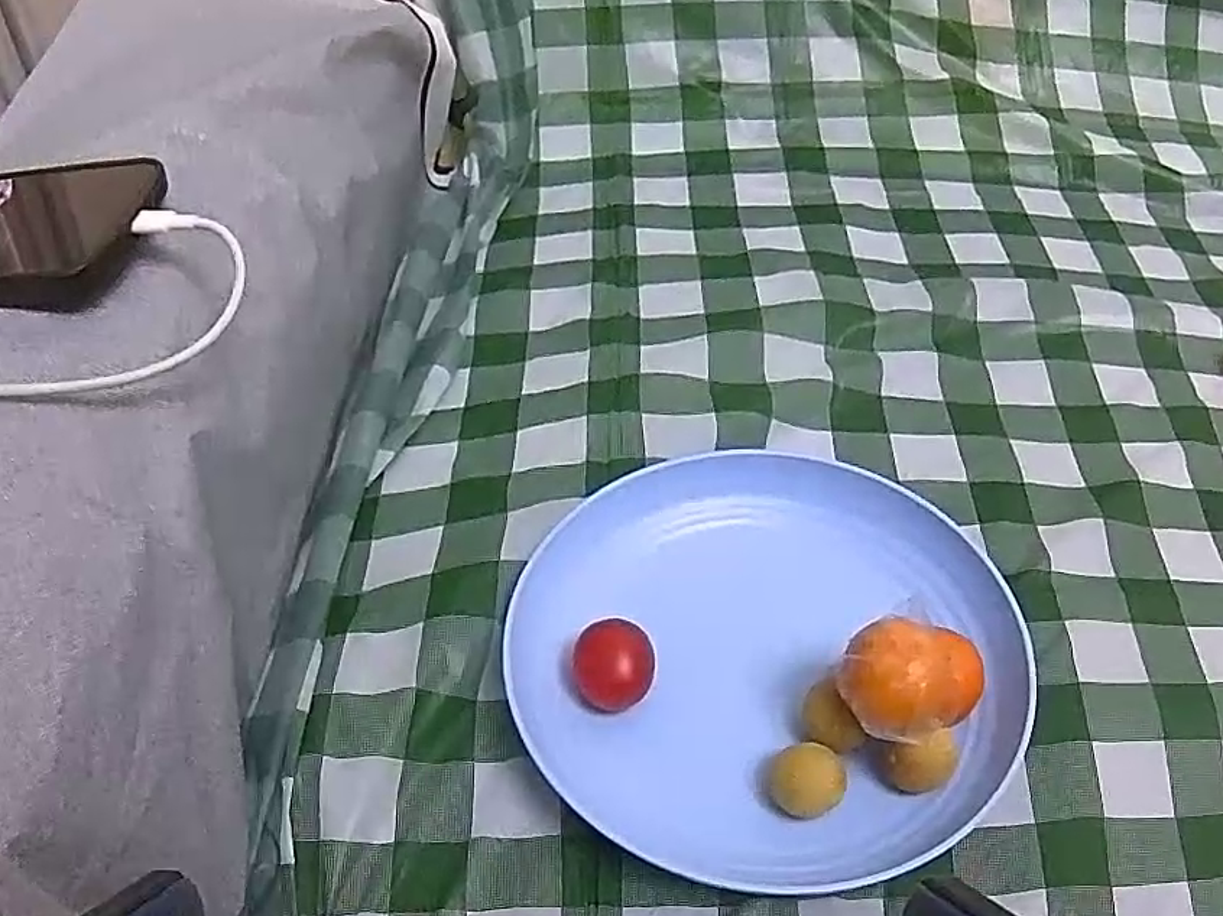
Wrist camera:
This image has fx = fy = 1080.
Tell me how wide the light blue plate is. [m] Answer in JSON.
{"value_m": 0.196}
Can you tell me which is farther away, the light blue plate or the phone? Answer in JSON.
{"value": "light blue plate"}
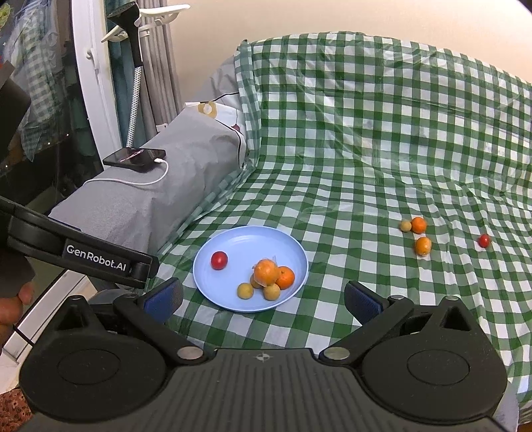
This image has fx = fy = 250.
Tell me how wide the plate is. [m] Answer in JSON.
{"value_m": 0.197}
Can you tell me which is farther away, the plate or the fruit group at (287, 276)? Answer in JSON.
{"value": "plate"}
